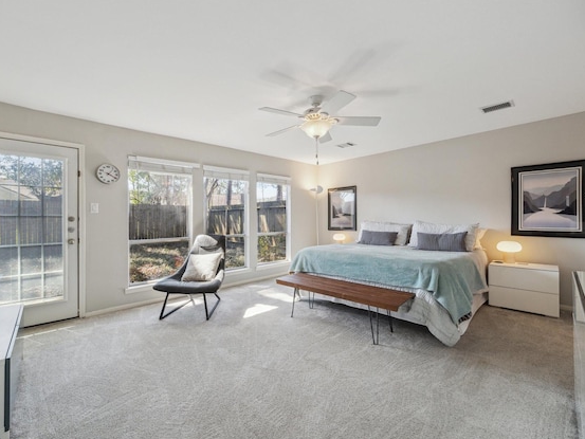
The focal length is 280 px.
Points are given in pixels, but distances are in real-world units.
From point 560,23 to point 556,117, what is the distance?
2.29m

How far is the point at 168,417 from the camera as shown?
1.64 metres

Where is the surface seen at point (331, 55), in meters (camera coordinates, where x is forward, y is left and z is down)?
(2.13, -0.30, -1.26)

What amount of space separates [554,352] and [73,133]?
17.7 feet

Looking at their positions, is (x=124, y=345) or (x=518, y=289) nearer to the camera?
(x=124, y=345)

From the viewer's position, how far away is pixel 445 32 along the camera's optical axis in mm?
1891

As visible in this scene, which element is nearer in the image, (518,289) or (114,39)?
(114,39)

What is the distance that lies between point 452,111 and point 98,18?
11.3 ft

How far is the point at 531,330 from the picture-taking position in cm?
289

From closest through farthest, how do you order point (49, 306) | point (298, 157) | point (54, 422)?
point (54, 422), point (49, 306), point (298, 157)

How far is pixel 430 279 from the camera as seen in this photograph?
8.92 ft

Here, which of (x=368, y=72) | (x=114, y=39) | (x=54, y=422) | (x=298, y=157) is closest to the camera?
(x=54, y=422)

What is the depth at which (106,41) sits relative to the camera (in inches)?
75.5

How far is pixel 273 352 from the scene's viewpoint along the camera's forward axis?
241 centimetres

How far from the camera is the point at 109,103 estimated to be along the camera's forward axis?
2.87 metres

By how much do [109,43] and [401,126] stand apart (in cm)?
331

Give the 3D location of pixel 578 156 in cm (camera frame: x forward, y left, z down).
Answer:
(342, -345, -77)

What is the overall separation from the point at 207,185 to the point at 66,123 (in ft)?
6.25

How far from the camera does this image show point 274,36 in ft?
6.26

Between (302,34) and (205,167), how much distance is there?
2923 mm

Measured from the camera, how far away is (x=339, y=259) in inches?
138

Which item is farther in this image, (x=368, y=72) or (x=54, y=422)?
(x=368, y=72)

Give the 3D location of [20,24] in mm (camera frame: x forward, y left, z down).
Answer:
(1747, 1758, -1257)
